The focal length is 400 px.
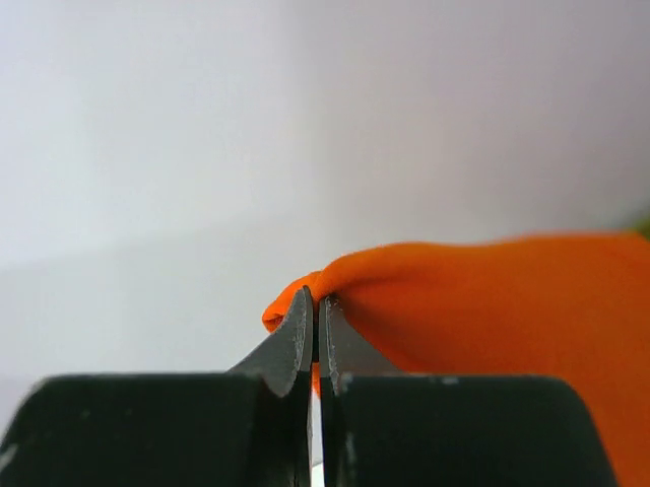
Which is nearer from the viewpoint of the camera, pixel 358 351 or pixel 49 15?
pixel 358 351

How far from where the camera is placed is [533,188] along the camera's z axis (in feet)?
1.19

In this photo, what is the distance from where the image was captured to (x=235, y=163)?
13.38 inches

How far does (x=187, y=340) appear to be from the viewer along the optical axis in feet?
1.59

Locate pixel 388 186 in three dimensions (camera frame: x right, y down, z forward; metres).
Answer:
(0.059, -0.053, 0.358)

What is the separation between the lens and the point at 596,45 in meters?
0.29

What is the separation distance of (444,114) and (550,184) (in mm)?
130

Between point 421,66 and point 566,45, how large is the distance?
0.11 m

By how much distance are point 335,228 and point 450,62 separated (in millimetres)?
173

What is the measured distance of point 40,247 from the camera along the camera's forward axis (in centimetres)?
38.7

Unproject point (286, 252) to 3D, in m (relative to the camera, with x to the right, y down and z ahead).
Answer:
(-0.037, 0.008, 0.403)

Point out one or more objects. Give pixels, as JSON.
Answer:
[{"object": "bright orange t-shirt", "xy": [488, 305]}]

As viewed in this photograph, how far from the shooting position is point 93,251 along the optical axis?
39.3 cm

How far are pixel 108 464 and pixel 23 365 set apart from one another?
61.9cm

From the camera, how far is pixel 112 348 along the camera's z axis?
1.608ft

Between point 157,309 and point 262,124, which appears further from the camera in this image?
point 157,309

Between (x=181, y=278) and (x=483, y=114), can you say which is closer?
(x=483, y=114)

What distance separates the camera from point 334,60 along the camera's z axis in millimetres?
290
